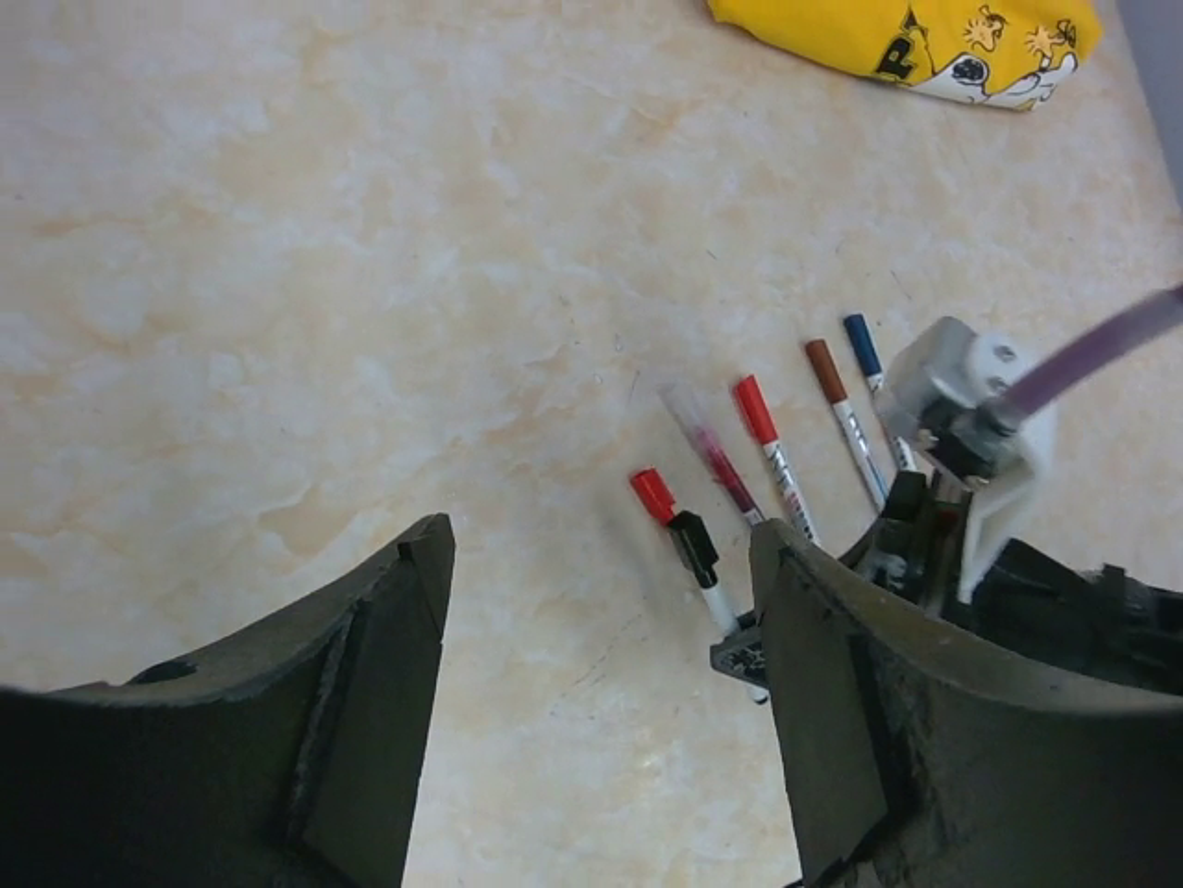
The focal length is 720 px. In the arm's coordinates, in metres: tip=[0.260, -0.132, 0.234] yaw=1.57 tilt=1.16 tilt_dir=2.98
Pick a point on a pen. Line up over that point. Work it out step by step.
Pen: pixel (819, 356)
Going straight down, the gripper lands at: (447, 594)
Error right in the picture ≈ 0.221 m
Error up in the picture ≈ 0.151 m
Picture right, in the arm's axes = (cos(yaw), sin(yaw)) = (cos(1.57), sin(1.57)) = (0.001, 1.000)
Picture up, in the arm's axes = (-sin(yaw), cos(yaw)) = (-1.000, 0.001)
Move = error right * picture right + error up * picture up = 0.221 * (0.001, 1.000) + 0.151 * (-1.000, 0.001) = (-0.151, 0.221) m
Goal = tip + move = (0.260, -0.132) + (-0.151, 0.221) = (0.109, 0.089) m
Distance to move = sqrt((-0.151)^2 + 0.221^2) = 0.268 m
Lined up already (within 0.02 m)? 0.268 >= 0.02, so no
